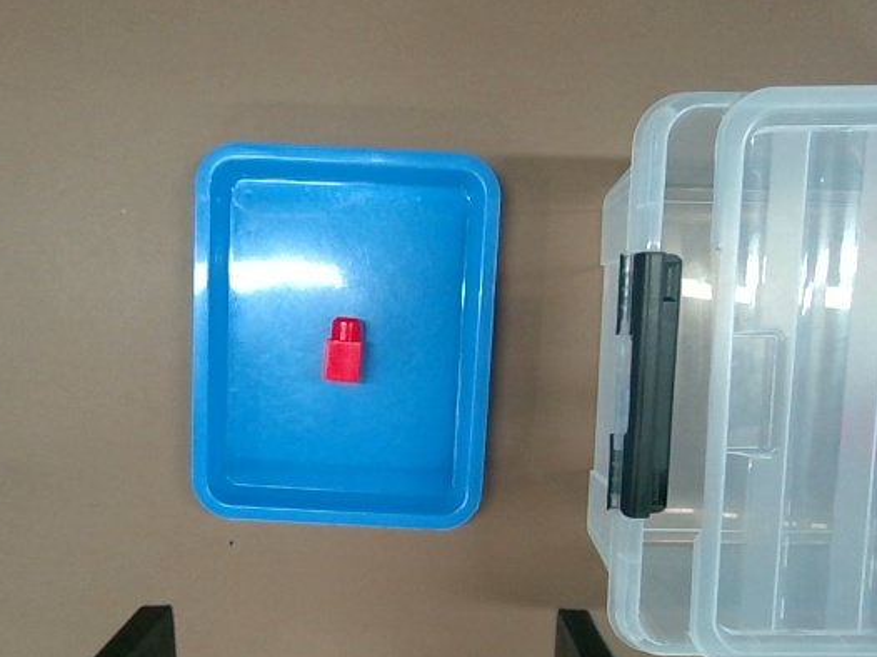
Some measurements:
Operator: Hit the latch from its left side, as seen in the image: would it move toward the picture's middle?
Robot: no
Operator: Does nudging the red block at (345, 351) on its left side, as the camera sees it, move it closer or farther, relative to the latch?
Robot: closer
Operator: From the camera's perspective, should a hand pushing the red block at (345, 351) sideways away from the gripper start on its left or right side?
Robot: right
